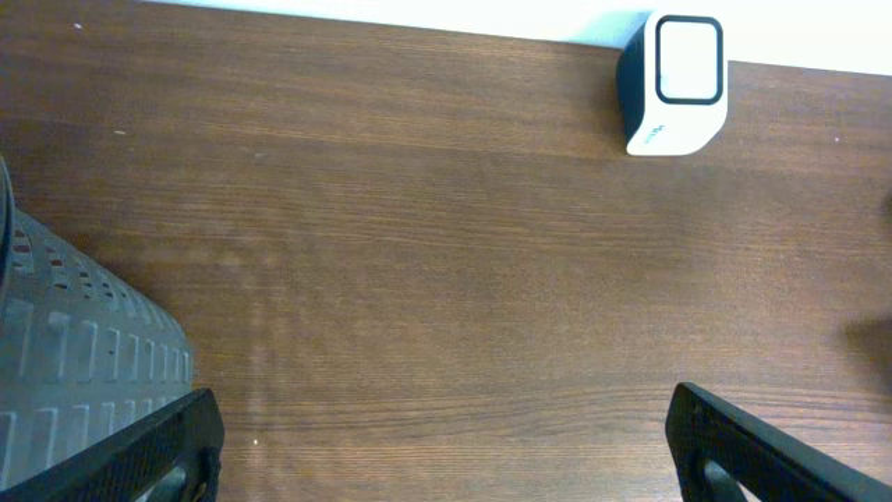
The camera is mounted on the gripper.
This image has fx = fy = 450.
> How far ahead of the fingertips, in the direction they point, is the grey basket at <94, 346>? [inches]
3.6
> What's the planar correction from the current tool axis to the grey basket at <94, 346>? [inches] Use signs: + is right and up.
(-6.3, -2.2)
